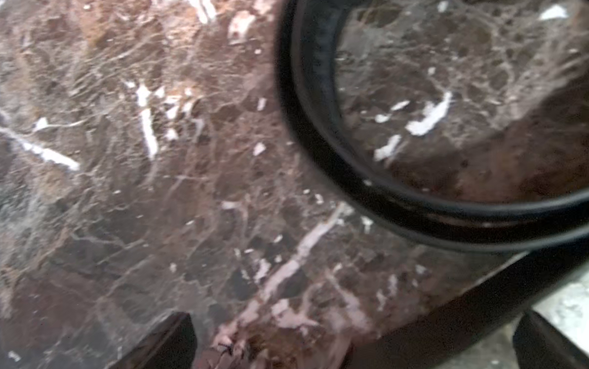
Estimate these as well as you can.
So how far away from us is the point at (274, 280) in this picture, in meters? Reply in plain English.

The camera is 0.156 m from the point at (274, 280).

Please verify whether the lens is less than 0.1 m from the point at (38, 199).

No

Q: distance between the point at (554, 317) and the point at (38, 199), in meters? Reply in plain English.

That's roughly 0.270 m.

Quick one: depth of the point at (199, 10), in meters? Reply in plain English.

That's 0.175 m.

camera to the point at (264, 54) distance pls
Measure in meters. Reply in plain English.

Somewhere near 0.158 m.

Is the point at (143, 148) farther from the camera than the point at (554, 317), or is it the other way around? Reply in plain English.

Farther: the point at (143, 148)

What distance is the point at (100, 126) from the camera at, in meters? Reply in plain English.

Estimated at 0.207 m.

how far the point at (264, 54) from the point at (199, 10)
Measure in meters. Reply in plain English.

Estimated: 0.047 m.

